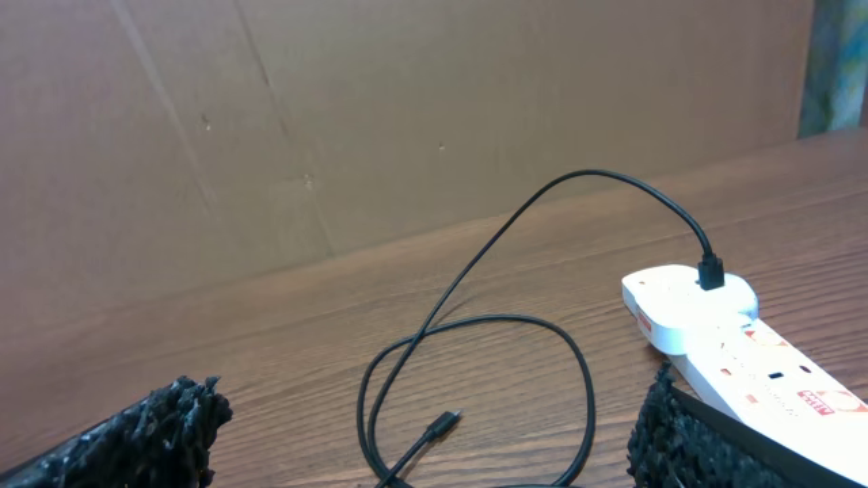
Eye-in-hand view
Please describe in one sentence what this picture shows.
A black cable lies loosely coiled on a brown wooden surface, with one end connected to a white plug on a white power strip, while two dark, rough-textured gripper fingers appear at the lower edge of the view.
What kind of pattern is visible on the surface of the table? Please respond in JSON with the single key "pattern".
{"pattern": "wood grain"}
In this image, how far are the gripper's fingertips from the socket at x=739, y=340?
280 mm
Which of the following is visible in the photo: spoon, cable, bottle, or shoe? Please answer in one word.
Cable
